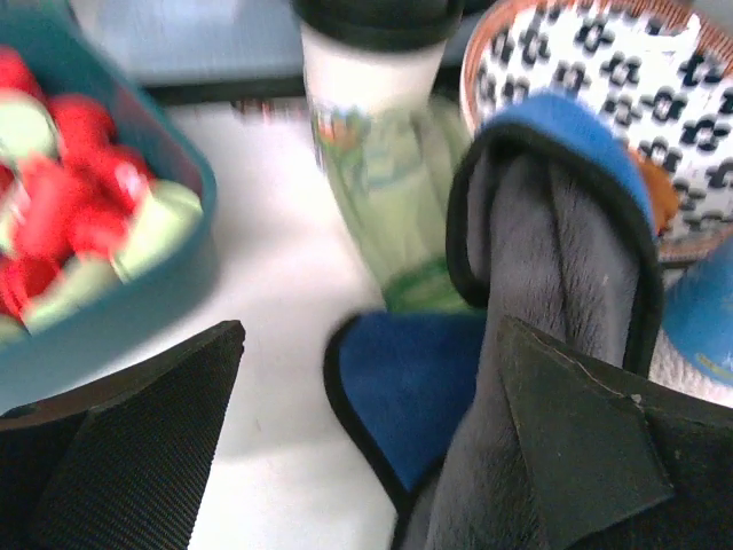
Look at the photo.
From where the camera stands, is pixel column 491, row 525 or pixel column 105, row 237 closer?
pixel column 491, row 525
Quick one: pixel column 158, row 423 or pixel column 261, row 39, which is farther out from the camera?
pixel column 261, row 39
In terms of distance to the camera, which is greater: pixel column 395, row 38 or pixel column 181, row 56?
pixel column 181, row 56
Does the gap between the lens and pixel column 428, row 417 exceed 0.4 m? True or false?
false
